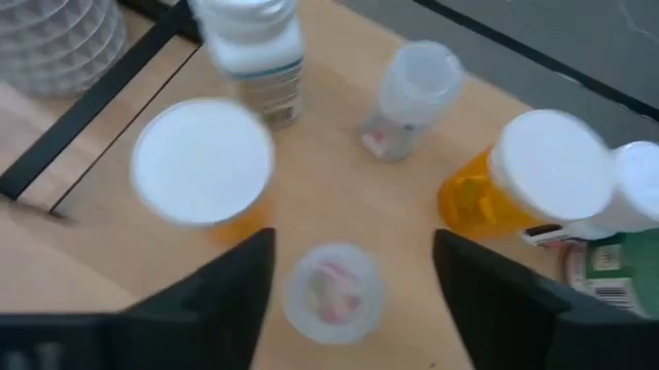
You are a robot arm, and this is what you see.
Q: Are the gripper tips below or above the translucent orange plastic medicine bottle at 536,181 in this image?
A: below
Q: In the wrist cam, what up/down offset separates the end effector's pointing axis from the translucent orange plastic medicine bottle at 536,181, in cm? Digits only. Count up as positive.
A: +1.3
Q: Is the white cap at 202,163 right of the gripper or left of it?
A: left
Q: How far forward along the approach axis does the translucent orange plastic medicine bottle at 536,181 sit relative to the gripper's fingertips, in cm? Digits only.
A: 2.5
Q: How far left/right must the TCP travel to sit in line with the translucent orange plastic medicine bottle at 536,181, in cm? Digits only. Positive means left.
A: -6.8
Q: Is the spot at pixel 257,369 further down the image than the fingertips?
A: yes
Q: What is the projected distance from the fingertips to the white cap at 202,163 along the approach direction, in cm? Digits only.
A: 0.9
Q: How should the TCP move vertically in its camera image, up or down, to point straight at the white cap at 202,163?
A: up
